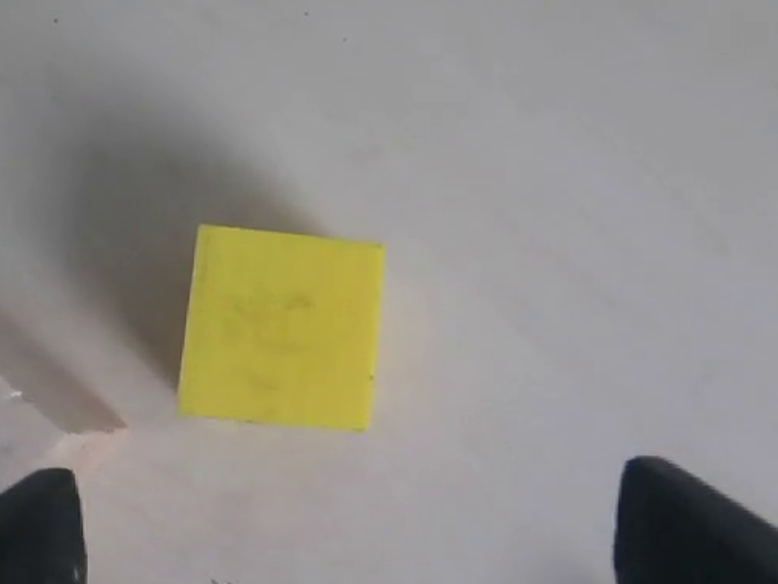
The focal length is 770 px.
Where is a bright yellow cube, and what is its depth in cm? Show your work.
Position in the image: (285, 304)
Edges: (188, 319), (378, 339)
Apparent size = √((378 - 188)² + (339 - 319)²) = 191 px
True size ≈ 5.7 cm
Depth = focal length · true size / apparent size = 770 · 5.7 / 191 = 23.0 cm
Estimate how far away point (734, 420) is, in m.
0.305
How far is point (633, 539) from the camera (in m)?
0.115
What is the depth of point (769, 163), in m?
0.321
